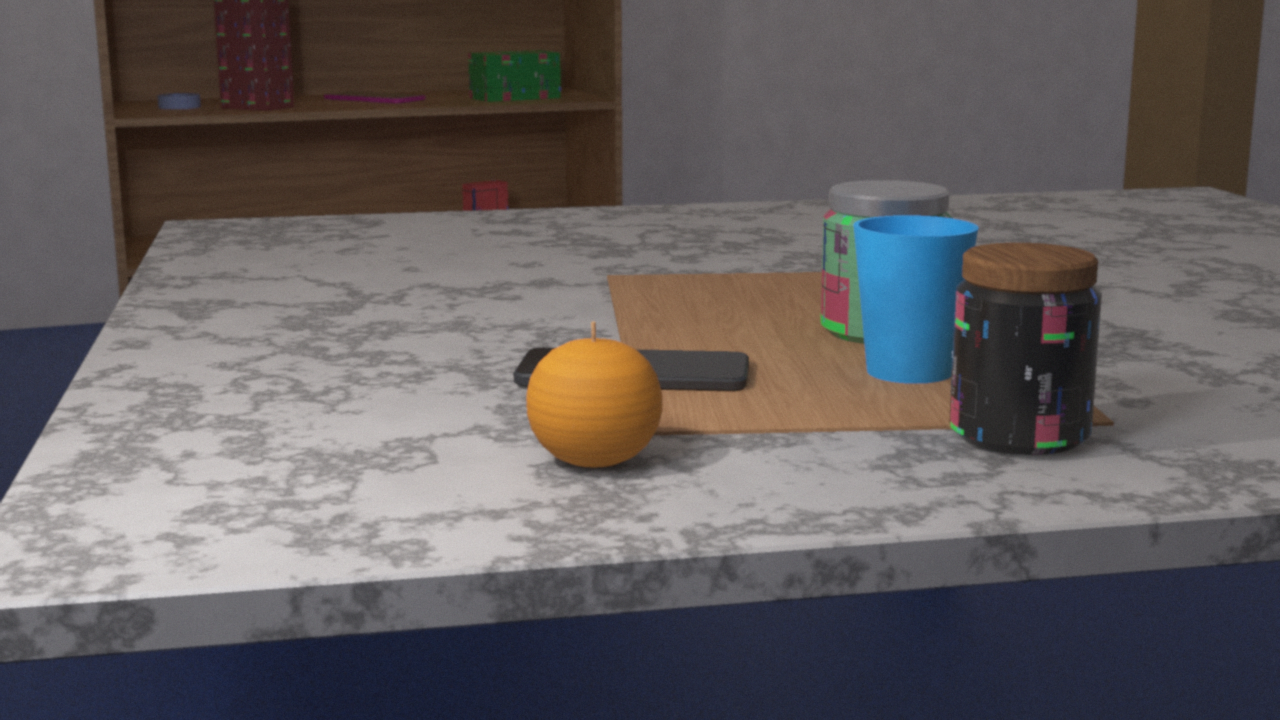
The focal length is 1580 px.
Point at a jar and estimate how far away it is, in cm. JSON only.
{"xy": [1025, 347], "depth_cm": 81.8}
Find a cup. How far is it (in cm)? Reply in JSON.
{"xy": [910, 293], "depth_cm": 95.3}
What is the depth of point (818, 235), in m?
1.482
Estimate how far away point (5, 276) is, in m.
3.896
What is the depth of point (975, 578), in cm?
74.0
